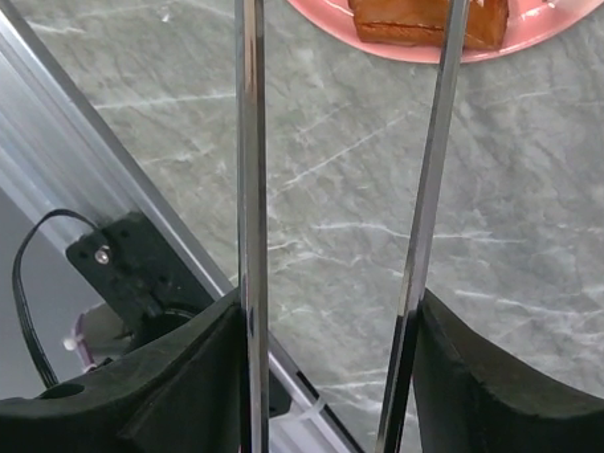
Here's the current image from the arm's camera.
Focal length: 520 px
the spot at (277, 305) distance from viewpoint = 37.6 cm
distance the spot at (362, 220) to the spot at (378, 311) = 7.5 cm
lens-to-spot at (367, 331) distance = 37.3 cm
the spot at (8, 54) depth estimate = 31.6 cm
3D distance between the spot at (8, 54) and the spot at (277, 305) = 22.6 cm
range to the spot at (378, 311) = 36.2 cm
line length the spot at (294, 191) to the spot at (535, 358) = 20.9 cm
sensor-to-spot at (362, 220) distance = 32.6 cm
